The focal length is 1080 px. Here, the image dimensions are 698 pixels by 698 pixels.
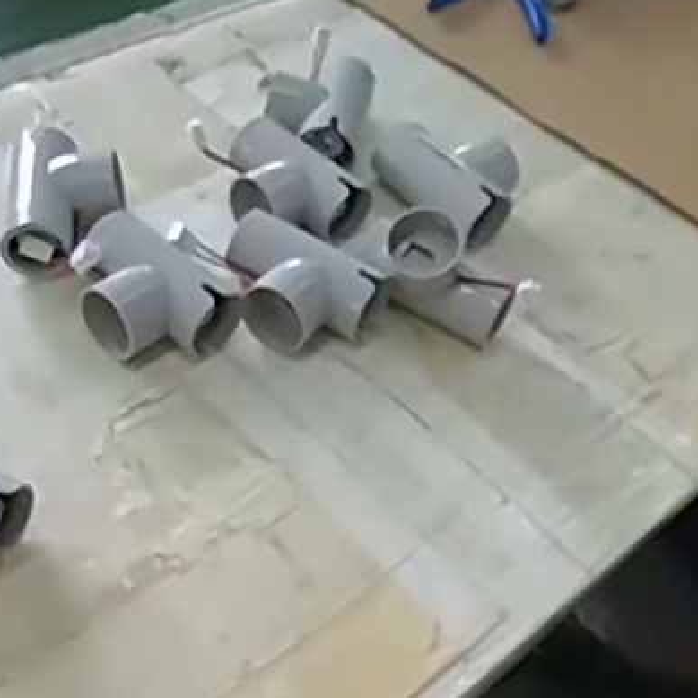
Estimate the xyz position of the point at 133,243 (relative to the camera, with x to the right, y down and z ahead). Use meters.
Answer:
(-0.099, -0.048, 0.496)

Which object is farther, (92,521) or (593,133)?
(593,133)

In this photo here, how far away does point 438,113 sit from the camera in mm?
682

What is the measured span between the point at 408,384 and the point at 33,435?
0.559 feet

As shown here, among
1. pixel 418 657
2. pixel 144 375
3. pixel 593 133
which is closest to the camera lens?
pixel 418 657

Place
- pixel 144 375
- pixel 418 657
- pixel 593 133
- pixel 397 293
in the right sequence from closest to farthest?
1. pixel 418 657
2. pixel 144 375
3. pixel 397 293
4. pixel 593 133

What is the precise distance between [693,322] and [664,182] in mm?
110

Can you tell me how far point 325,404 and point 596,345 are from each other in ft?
0.480

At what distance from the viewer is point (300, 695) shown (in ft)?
1.272

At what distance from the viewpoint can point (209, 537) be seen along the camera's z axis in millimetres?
426

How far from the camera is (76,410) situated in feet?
1.513

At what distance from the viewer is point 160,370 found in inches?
19.01

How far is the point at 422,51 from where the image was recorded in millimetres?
705

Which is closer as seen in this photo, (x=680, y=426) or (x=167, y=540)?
(x=167, y=540)

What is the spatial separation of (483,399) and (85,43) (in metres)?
0.347

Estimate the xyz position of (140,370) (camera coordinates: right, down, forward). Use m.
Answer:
(-0.093, 0.010, 0.482)

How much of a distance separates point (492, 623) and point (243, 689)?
103mm

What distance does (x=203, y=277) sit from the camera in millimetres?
487

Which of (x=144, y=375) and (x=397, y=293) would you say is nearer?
(x=144, y=375)

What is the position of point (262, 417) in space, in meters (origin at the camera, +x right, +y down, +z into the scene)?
(-0.038, 0.030, 0.473)

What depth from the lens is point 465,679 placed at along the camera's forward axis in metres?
0.407

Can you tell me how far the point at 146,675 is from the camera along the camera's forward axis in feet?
1.251

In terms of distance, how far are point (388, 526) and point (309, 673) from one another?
0.243 ft
